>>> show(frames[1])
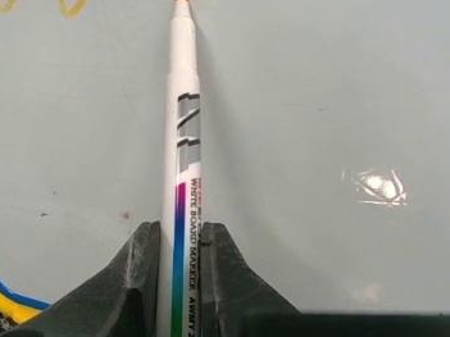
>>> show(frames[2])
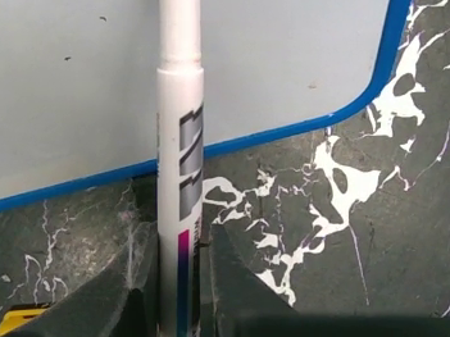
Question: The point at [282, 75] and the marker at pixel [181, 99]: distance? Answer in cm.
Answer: 5.0cm

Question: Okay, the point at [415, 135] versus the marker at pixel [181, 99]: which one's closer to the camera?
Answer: The marker at pixel [181, 99]

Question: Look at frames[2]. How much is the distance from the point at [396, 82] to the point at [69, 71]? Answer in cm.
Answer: 12.7cm

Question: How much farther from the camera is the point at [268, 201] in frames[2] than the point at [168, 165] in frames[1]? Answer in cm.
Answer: 7.0cm

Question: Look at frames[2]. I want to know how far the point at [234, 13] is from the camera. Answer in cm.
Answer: 13.2cm

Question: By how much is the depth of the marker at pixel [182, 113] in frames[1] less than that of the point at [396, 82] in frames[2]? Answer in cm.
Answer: 6.5cm

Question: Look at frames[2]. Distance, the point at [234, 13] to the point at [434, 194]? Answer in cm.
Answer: 12.1cm

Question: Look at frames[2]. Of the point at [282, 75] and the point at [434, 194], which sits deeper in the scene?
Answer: The point at [434, 194]

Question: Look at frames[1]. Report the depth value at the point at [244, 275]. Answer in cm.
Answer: 10.1cm

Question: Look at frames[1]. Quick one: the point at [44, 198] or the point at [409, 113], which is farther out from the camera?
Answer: The point at [44, 198]

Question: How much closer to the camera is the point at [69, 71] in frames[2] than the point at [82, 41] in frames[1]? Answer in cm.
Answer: 5.9cm

